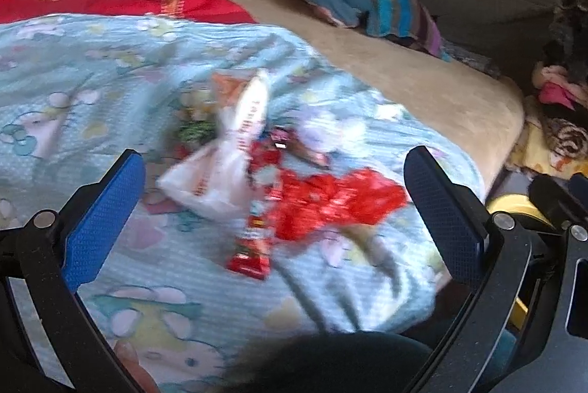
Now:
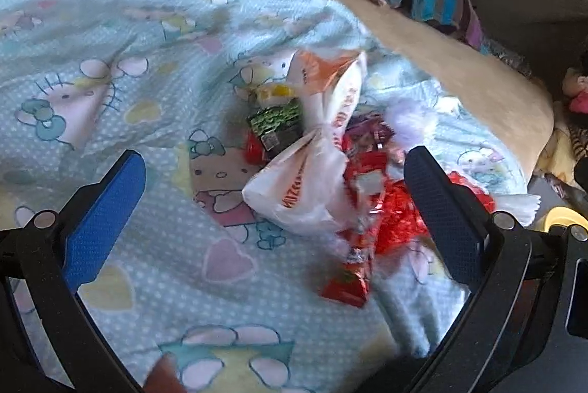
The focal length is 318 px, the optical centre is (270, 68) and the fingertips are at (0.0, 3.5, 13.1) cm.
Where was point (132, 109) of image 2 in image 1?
[86, 128]
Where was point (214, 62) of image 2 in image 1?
[156, 90]
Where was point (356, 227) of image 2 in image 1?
[250, 210]
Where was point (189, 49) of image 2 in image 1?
[133, 80]
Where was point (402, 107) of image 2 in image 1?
[309, 114]
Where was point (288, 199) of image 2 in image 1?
[199, 190]
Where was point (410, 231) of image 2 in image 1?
[317, 219]
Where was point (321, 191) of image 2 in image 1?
[221, 182]
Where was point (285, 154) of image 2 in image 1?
[195, 155]
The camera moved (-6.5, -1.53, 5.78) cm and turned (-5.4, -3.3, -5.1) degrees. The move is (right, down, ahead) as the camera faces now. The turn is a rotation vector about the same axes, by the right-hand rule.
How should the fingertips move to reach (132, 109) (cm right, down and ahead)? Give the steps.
In image 1: (86, 128)
Lens distortion: too large to triangulate
Depth by eye ≈ 23.9 cm
Right of the camera ≈ -11.2 cm
Down from the camera ≈ 3.4 cm
From the fingertips = (right, down, depth) - fingertips = (-11.2, 3.4, 23.9) - (0.0, 3.5, 13.1) = (-11.2, -0.1, 10.8) cm
If I closed now, would that point be between the fingertips? no
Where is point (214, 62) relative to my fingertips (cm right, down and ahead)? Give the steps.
In image 1: (156, 90)
Lens distortion: too large to triangulate
Depth by eye ≈ 34.4 cm
Right of the camera = (x - centre x) · depth / focal length = (214 - 270) · 34.4 / 318 = -6.1 cm
Down from the camera = (y - centre y) · depth / focal length = (62 - 68) · 34.4 / 318 = -0.6 cm
From the fingertips = (right, down, depth) - fingertips = (-6.1, -0.6, 34.4) - (0.0, 3.5, 13.1) = (-6.1, -4.1, 21.3) cm
If I closed now, would that point be between the fingertips? no
